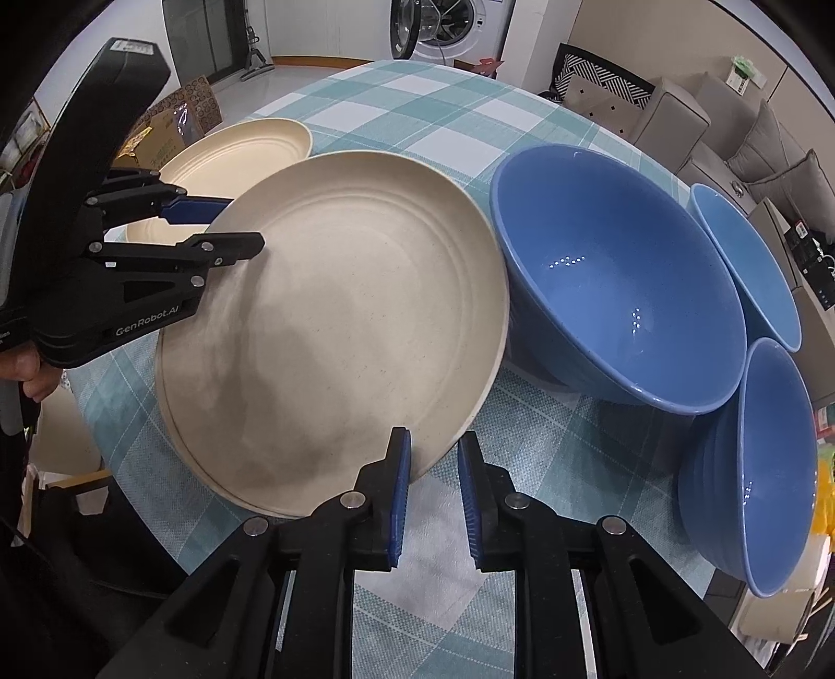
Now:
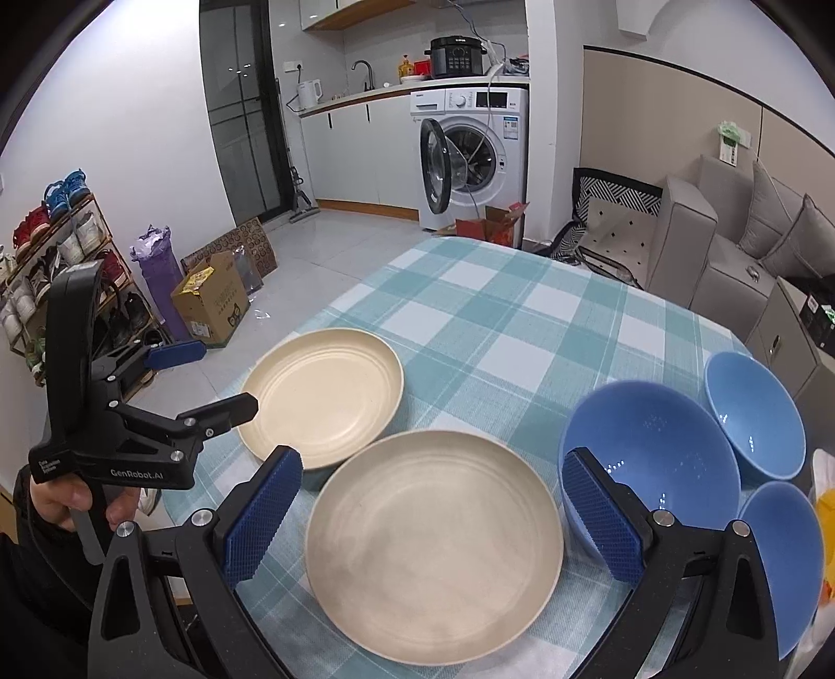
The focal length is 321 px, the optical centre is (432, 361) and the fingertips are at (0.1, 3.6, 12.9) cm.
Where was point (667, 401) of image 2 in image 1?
[639, 190]
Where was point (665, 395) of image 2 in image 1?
[636, 181]
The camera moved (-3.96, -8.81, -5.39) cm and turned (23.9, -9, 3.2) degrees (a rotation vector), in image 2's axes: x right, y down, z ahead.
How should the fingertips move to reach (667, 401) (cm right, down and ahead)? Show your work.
In image 1: (639, 190)
Lens distortion: too large to triangulate
Depth ≈ 22.4 cm
Right of the camera ≈ 20.5 cm
Down from the camera ≈ 3.5 cm
From the fingertips = (right, down, depth) − fingertips = (20.5, 3.5, 22.4) − (0.1, 3.6, 12.9) = (20.4, -0.1, 9.5) cm
Between the fingers? no
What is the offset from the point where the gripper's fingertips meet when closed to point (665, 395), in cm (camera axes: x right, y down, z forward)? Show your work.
In image 1: (636, 181)
Lens distortion: too large to triangulate
Depth ≈ 22.5 cm
Right of the camera ≈ 20.4 cm
Down from the camera ≈ 3.0 cm
From the fingertips = (right, down, depth) − fingertips = (20.4, 3.0, 22.5) − (0.1, 3.6, 12.9) = (20.3, -0.6, 9.6) cm
Between the fingers? no
